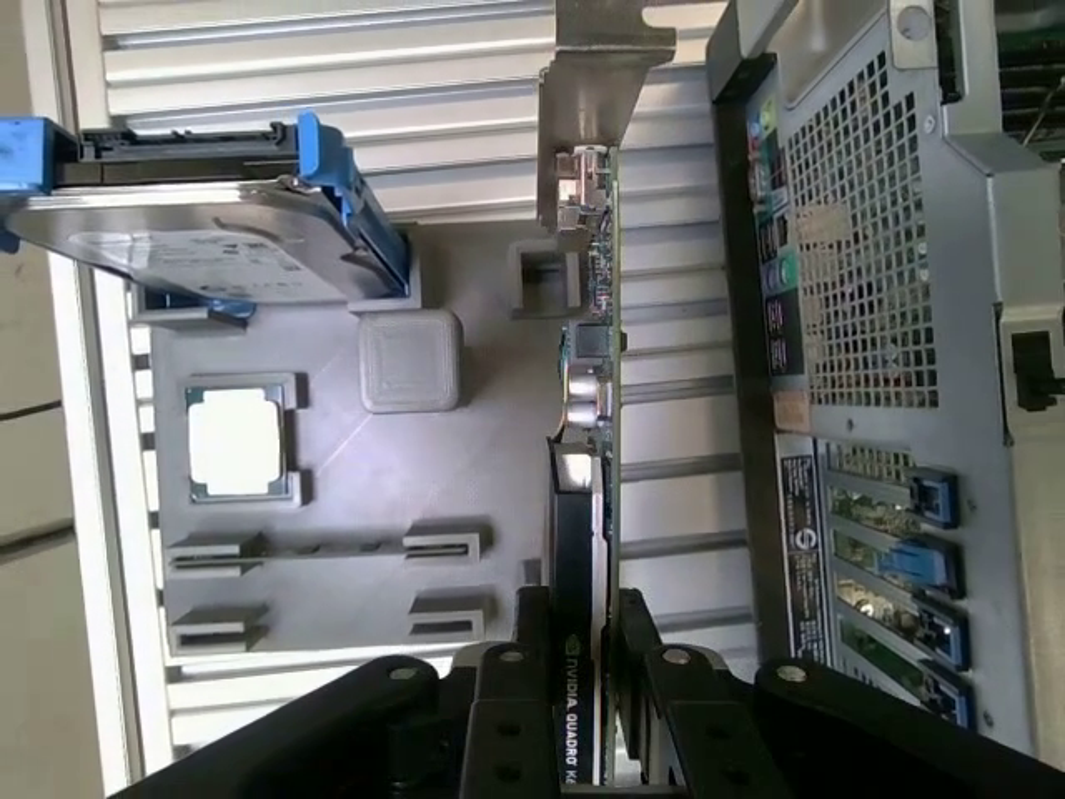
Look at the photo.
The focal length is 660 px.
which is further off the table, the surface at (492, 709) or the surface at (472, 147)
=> It's the surface at (492, 709).
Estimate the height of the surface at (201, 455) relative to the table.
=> It's 0.022 meters up.
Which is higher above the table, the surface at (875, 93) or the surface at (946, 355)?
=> The surface at (946, 355) is higher.
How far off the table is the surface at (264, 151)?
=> It's 0.155 meters up.
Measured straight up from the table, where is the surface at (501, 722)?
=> Its height is 0.240 meters.
